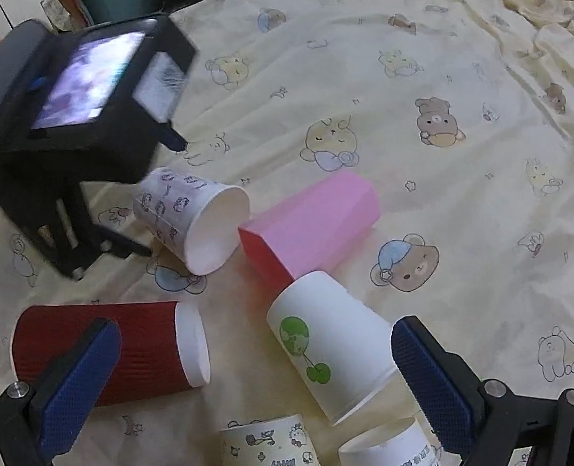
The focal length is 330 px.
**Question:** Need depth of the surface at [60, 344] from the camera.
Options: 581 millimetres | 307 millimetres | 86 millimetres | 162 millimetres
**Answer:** 162 millimetres

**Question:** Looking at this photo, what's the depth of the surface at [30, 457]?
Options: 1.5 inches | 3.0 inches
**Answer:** 1.5 inches

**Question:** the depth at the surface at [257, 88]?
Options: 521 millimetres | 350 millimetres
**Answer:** 350 millimetres

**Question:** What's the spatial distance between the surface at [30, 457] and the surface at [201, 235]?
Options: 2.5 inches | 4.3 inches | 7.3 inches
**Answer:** 7.3 inches

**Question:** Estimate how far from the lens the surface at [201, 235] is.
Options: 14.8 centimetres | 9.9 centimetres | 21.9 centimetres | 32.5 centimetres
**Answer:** 21.9 centimetres

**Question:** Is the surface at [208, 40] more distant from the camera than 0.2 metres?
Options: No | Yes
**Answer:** Yes

